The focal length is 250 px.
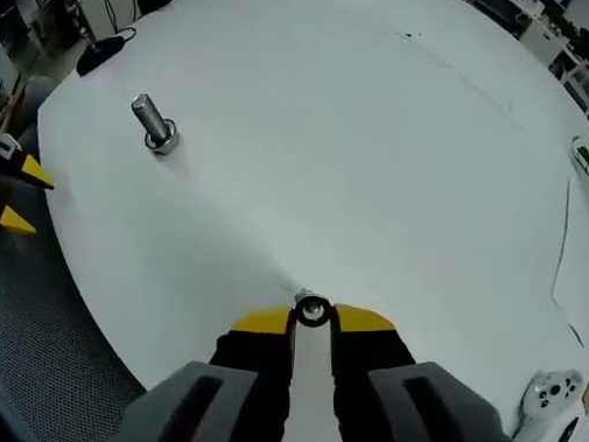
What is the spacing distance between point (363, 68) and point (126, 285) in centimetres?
36.0

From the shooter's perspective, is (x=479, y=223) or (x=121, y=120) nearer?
(x=479, y=223)

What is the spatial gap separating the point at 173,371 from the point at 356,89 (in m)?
0.342

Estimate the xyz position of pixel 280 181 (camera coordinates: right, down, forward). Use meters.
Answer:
(-0.012, -0.035, 0.214)

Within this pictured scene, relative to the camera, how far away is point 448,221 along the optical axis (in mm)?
207

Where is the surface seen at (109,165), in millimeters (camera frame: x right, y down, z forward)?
(-212, -58, 217)

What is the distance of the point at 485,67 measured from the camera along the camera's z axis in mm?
294

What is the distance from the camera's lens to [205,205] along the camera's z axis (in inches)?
8.10

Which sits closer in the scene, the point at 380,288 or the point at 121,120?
the point at 380,288

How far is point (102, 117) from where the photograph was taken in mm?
238

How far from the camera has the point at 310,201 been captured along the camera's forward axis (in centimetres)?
20.9

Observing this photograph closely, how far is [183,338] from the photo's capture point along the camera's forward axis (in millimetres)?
173

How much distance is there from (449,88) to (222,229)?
347mm

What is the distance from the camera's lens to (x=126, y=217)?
200mm

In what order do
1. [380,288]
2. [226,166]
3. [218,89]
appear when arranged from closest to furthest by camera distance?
[380,288]
[226,166]
[218,89]

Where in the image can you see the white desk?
(380, 131)

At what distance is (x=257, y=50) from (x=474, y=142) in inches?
12.08

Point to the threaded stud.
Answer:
[155,125]

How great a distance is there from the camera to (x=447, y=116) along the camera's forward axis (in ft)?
0.805

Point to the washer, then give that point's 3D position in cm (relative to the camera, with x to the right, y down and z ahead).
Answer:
[313, 311], at (1.0, 4.8, 12.3)
